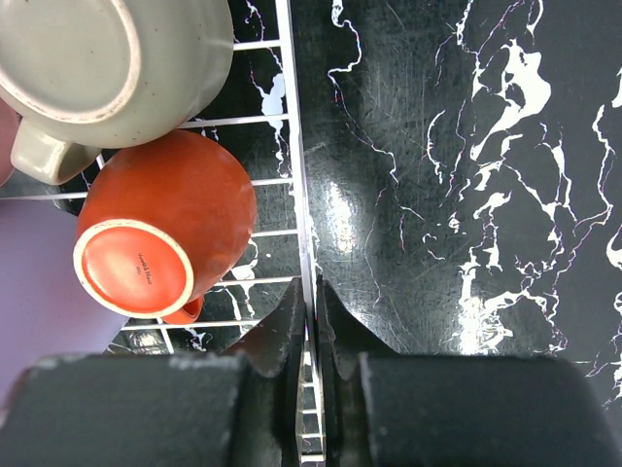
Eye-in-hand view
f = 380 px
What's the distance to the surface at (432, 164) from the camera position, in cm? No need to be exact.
Roughly 21 centimetres.
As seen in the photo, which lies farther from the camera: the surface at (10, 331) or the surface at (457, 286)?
the surface at (457, 286)
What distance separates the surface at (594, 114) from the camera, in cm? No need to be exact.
I'd say 20 centimetres.
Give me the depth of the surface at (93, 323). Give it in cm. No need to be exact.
16 centimetres.
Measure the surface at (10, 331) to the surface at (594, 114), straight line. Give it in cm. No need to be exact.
My estimate is 28 centimetres.
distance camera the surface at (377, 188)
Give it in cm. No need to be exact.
It's about 22 centimetres away.
